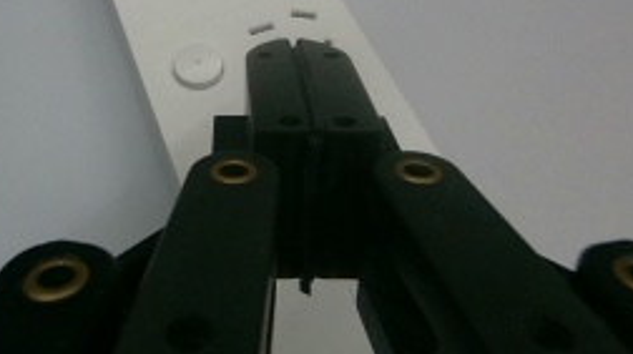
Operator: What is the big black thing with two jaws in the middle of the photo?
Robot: A robot gripper
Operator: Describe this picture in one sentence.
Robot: A closed black gripper with brass-coloured rings at its joints reaches over a pale panel that has a round white disc and two small slots or bars on it.
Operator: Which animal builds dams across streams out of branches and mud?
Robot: The beaver
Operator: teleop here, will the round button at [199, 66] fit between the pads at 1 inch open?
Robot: Yes
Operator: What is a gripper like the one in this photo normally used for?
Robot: It is used to grasp, hold and move objects.
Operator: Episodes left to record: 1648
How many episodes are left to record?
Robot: There are 1648 episodes left to record.
